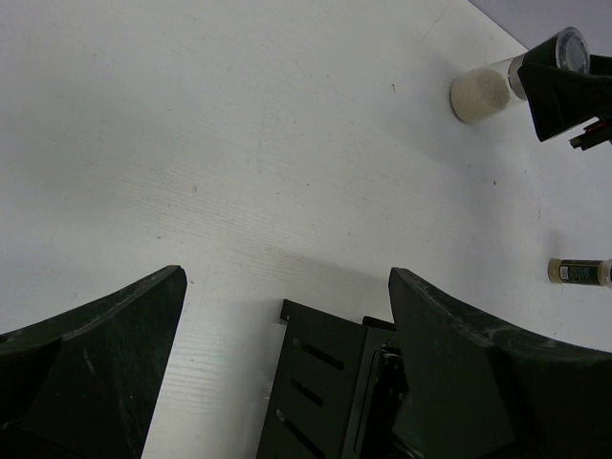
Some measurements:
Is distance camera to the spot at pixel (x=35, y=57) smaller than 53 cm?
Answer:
Yes.
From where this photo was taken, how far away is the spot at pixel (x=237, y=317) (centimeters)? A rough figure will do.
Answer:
34 cm.
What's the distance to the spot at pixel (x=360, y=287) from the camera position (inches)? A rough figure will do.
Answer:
16 in.
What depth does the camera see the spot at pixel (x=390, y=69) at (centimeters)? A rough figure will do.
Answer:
43 cm.
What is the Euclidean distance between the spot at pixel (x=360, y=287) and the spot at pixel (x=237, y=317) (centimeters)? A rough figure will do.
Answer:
14 cm.
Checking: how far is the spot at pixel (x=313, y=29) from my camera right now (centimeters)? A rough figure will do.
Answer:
38 cm.
